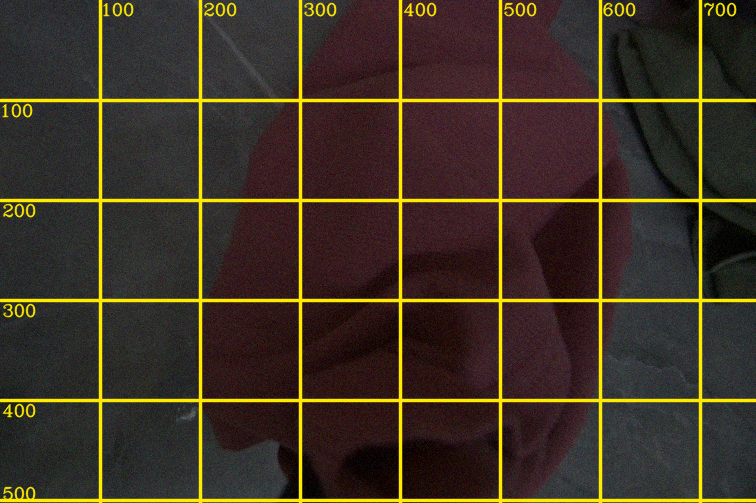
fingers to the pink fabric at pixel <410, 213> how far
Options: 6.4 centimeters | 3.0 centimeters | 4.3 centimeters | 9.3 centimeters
6.4 centimeters
